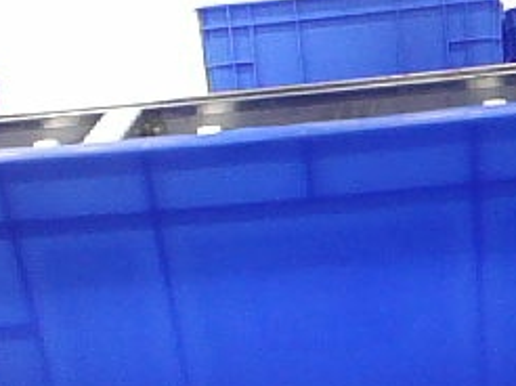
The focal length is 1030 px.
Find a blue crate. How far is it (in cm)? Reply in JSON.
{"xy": [441, 26], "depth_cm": 147.4}
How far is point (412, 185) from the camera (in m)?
0.44
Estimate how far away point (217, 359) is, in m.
0.48
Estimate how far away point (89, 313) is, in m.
0.47
